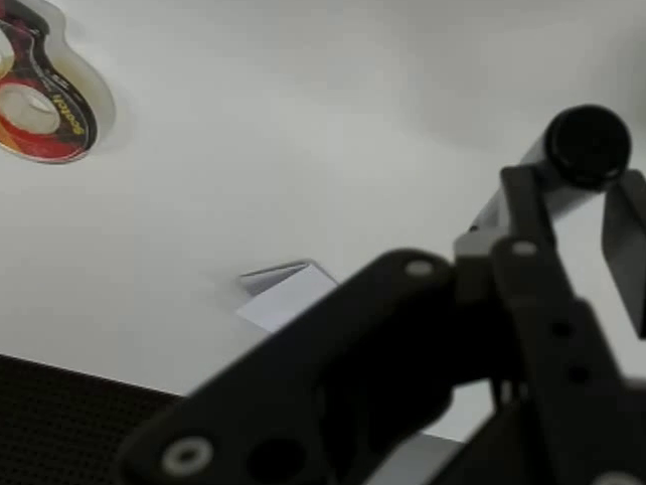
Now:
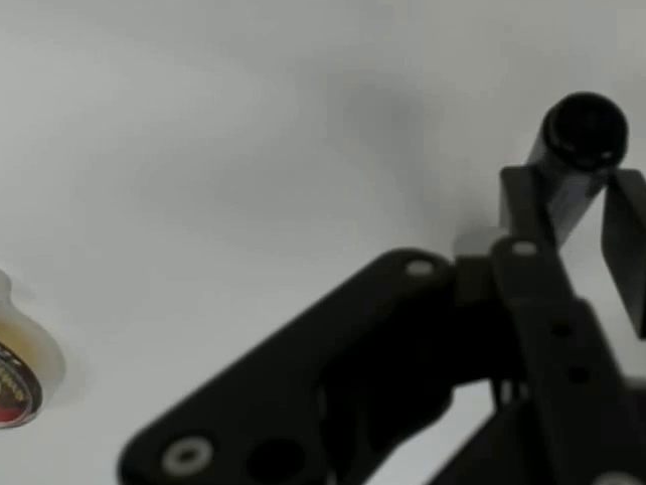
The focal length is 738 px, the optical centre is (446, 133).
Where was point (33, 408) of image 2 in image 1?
[88, 144]
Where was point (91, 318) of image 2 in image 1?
[138, 53]
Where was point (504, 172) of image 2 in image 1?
on the gripper
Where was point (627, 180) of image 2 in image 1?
on the gripper
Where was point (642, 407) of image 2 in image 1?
on the gripper
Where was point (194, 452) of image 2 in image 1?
on the gripper
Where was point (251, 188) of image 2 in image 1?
out of view
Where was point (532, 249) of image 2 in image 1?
on the gripper
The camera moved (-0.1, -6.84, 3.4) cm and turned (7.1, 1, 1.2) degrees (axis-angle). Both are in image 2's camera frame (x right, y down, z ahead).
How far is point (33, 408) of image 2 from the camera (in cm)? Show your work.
Match in image 1: (88, 144)
Lens distortion: small
With the camera's turn undone = (88, 144) rotated by (-7.1, -1, -1.2) degrees = (69, 244)
Shift in y = 244 - 408 = -164 px
Pixels from centre = 244 - 133 = 111 px
Depth = (focal length * move down - pixels from centre * move ahead) / shift = (738 * (-6.84) - 111 * 3.4) / (-164) = (-5047.92 - 377.4) / (-164) = -5425.32 / (-164) = 33.1 cm
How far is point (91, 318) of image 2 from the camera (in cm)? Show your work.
Match in image 1: (138, 53)
Lens distortion: small
With the camera's turn undone = (138, 53) rotated by (-7.1, -1, -1.2) degrees = (124, 151)
Shift in y = 151 - 318 = -167 px
Pixels from centre = 151 - 133 = 18 px
Depth = (focal length * move down - pixels from centre * move ahead) / shift = (738 * (-6.84) - 18 * 3.4) / (-167) = (-5047.92 - 61.2) / (-167) = -5109.12 / (-167) = 30.6 cm
